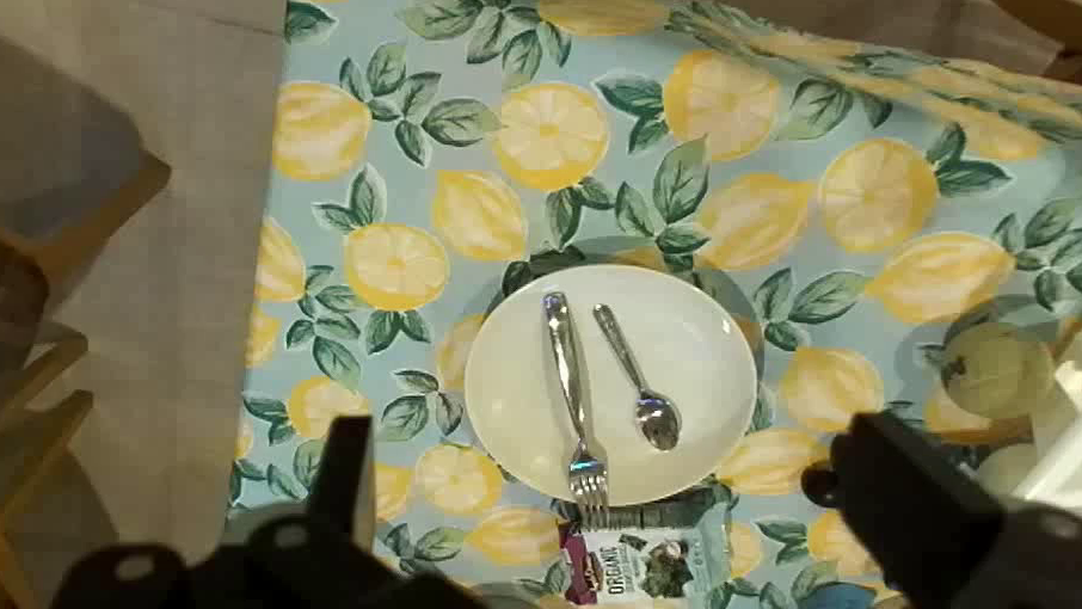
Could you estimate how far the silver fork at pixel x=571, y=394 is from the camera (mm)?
~688 millimetres
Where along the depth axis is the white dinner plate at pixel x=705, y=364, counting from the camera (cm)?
~66.6 centimetres
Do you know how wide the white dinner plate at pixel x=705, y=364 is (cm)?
~22.0 centimetres
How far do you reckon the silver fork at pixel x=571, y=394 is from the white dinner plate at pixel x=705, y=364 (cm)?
~10.4 centimetres
